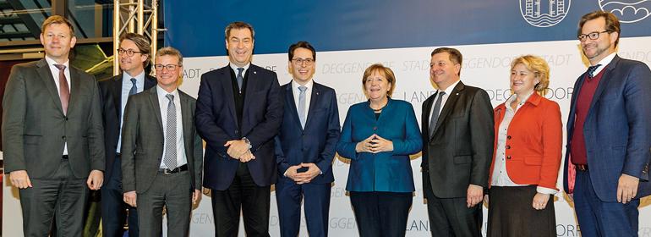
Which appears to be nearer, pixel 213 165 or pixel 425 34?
pixel 213 165

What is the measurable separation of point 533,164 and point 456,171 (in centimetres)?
46

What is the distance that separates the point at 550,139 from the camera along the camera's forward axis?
8.14ft

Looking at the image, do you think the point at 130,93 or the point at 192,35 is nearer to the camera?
the point at 130,93

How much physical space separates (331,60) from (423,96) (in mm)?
1026

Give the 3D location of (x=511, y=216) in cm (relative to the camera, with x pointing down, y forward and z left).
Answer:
(61, 253, -116)

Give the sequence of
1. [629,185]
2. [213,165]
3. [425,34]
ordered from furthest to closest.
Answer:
[425,34]
[213,165]
[629,185]

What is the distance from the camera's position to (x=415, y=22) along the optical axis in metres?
4.11

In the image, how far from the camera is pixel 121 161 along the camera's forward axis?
9.02 ft

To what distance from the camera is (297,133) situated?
3080 mm

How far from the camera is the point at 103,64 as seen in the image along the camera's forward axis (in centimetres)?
564

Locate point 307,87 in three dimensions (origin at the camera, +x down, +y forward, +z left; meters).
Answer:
(-0.24, 3.19, 0.14)

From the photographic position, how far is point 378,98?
9.62 ft

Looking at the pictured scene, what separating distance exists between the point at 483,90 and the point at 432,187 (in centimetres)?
75

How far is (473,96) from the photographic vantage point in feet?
8.97

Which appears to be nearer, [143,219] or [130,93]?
[143,219]

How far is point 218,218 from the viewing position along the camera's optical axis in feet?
9.23

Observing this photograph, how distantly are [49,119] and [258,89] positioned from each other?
145 cm

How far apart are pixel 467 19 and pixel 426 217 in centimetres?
203

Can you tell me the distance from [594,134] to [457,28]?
1.88 meters

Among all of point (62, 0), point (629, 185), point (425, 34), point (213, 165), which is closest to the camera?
point (629, 185)

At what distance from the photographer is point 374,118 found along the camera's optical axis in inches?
116

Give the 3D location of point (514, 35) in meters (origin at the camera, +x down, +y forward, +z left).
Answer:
(-0.81, 3.92, -1.84)
